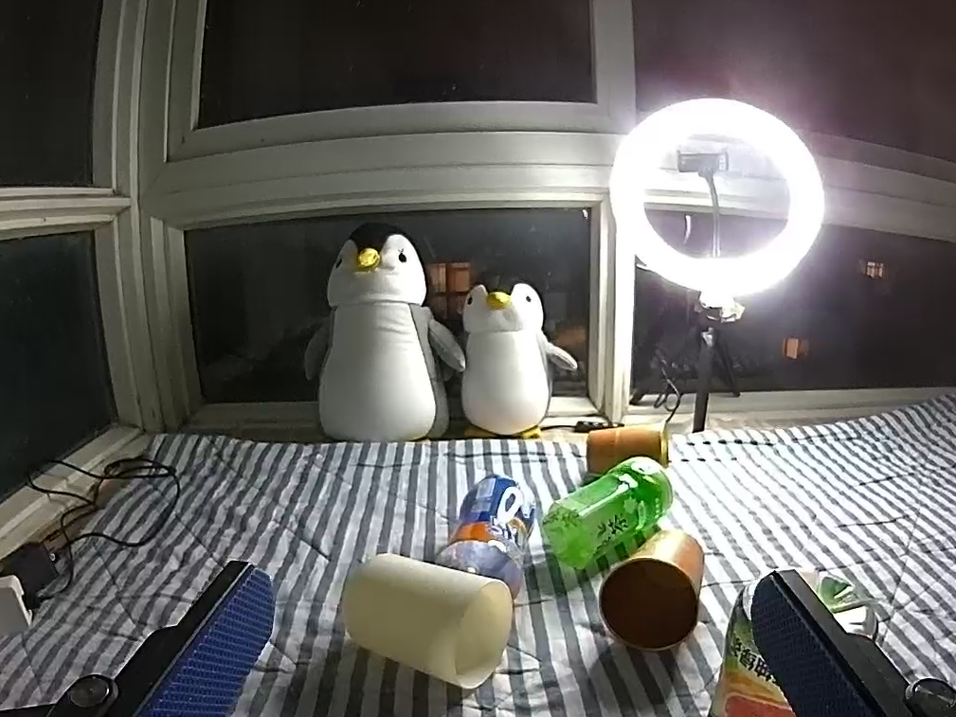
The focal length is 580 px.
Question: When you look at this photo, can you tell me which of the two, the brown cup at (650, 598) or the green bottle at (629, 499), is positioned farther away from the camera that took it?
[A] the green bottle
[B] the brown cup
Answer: [A]

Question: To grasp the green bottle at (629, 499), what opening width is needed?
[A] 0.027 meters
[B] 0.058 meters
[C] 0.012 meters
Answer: [B]

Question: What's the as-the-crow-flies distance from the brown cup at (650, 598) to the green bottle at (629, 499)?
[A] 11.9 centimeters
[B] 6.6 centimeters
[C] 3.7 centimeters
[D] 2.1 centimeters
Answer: [A]

